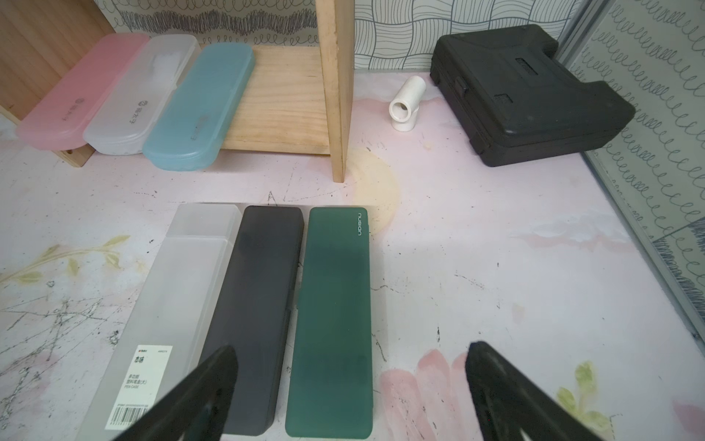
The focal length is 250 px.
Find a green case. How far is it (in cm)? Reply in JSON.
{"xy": [329, 408], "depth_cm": 19.5}
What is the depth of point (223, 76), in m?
0.325
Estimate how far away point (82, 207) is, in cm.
32.7
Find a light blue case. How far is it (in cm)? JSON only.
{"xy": [182, 144], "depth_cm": 26.4}
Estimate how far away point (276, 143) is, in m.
0.292
